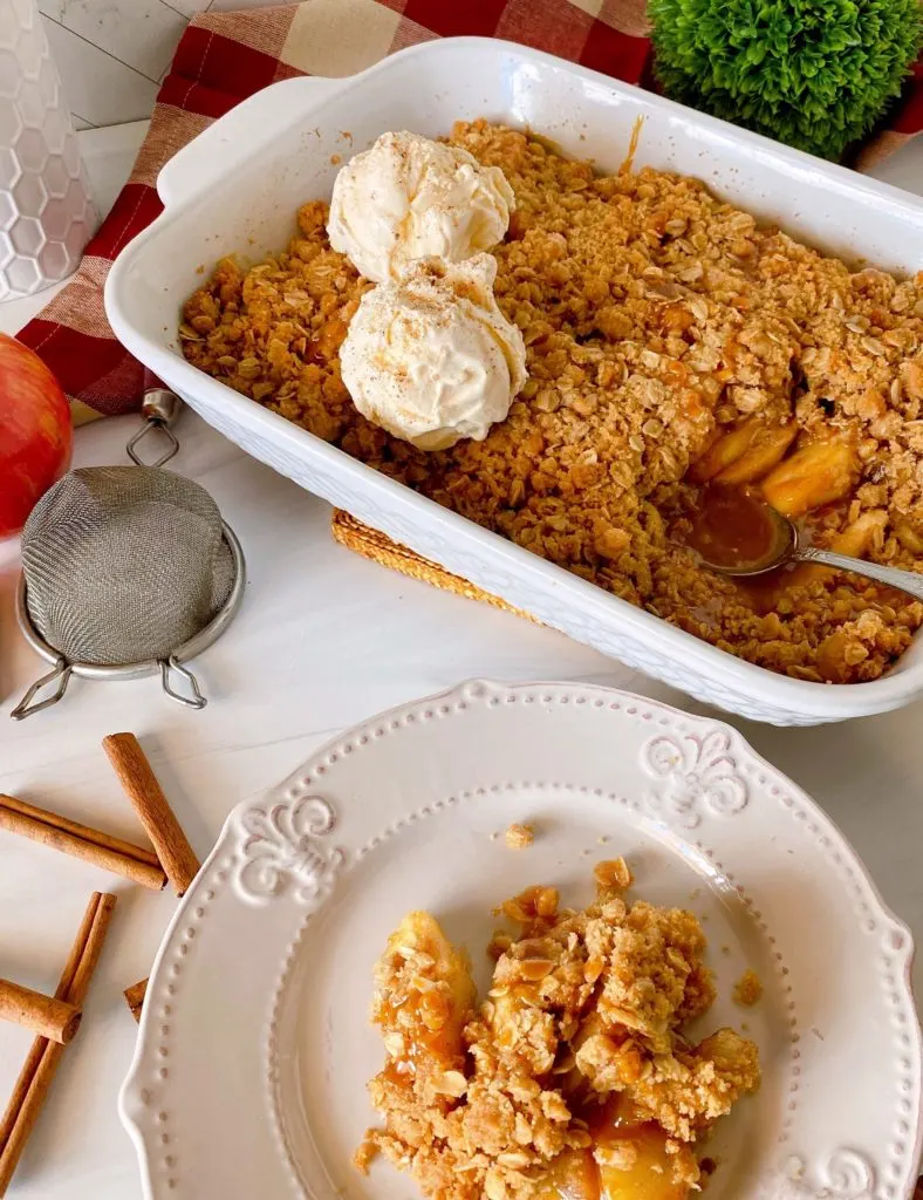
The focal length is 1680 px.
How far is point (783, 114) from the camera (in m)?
0.62
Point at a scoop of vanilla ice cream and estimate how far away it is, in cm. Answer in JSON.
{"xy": [432, 353], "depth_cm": 50.8}
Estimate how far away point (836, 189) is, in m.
0.58
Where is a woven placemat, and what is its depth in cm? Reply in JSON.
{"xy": [409, 561], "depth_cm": 56.7}
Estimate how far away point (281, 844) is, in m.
0.49
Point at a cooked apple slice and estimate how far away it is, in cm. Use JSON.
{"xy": [422, 991], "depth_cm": 46.4}
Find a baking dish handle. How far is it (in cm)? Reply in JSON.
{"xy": [239, 136], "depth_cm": 59.6}
